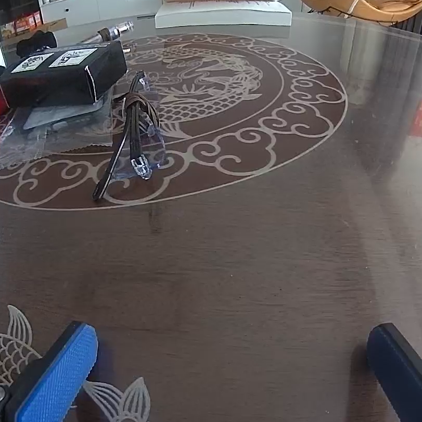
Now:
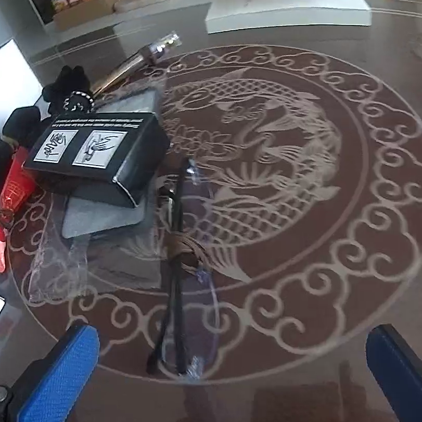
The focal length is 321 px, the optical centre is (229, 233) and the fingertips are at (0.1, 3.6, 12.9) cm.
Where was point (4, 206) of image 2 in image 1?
out of view
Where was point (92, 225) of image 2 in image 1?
[53, 118]
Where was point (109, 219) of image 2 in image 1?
[68, 112]
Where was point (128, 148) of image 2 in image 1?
[98, 55]
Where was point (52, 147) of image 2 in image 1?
[30, 63]
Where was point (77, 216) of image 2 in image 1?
[39, 116]
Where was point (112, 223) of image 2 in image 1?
[71, 114]
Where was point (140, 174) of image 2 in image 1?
[103, 79]
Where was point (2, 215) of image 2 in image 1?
out of view
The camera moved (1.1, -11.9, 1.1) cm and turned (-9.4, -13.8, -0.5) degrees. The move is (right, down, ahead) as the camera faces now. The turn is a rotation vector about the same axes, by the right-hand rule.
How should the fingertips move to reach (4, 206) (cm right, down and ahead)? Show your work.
Match in image 1: out of view, so can't triangulate
Estimated depth: about 22.8 cm
Right of the camera: about -19.4 cm
Down from the camera: about -2.4 cm
From the fingertips = (right, down, depth) - fingertips = (-19.4, -2.4, 22.8) - (0.1, 3.6, 12.9) = (-19.5, -6.0, 9.9) cm
Is that point where the fingertips would close? no
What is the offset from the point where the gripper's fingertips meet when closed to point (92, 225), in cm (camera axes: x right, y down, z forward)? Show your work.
Match in image 1: (53, 118)
Lens distortion: too large to triangulate
Estimated depth: about 20.4 cm
Right of the camera: about -9.2 cm
Down from the camera: about -0.6 cm
From the fingertips = (right, down, depth) - fingertips = (-9.2, -0.6, 20.4) - (0.1, 3.6, 12.9) = (-9.3, -4.2, 7.5) cm
Is that point where the fingertips would close? no
